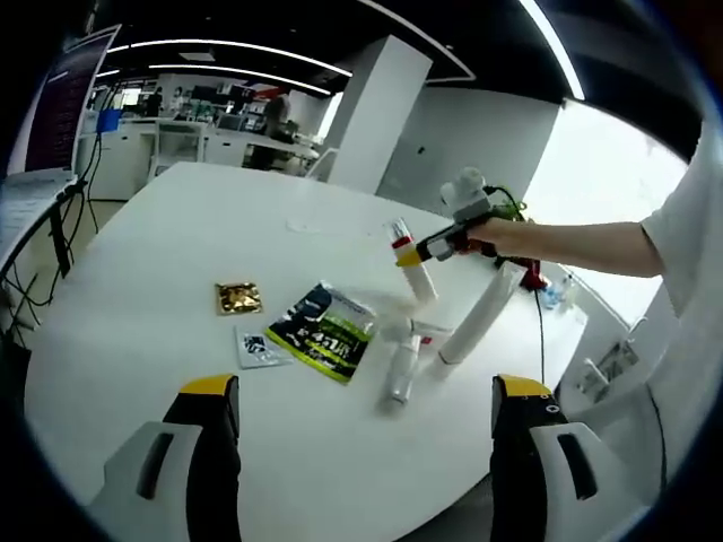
<question>Depth check: which is nearer the camera, the point at (x=200, y=128) or the green sachet seen at (x=322, y=331)?</question>
<answer>the green sachet seen at (x=322, y=331)</answer>
<question>What's the distance from my viewpoint to the round white desk seen at (x=170, y=237)? (Unit: cm)</question>
<answer>33.0 centimetres</answer>
<question>From the camera's point of view, is the toppled white tubes seen at (x=435, y=339) or the point at (x=503, y=159) farther away?</question>
<answer>the point at (x=503, y=159)</answer>
<question>Camera-to-point at (x=347, y=141) range? (Unit: cm)</question>
<answer>255.5 centimetres</answer>
<question>What's the depth to the point at (x=226, y=431)? (Unit: cm)</question>
<answer>5.8 centimetres</answer>
<question>Is the point at (x=234, y=123) more than 600 centimetres from where the picture was taken?</question>
<answer>no</answer>
